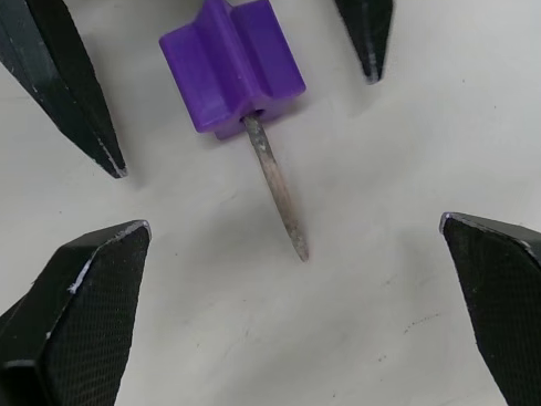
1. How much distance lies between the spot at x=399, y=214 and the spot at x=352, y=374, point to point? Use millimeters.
47 mm
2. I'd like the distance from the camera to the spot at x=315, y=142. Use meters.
0.130 m
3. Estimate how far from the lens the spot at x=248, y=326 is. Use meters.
0.121 m
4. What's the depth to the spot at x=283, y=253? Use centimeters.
12.5 cm
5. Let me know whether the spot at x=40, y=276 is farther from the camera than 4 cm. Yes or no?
yes
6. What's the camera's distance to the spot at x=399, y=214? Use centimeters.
12.8 cm
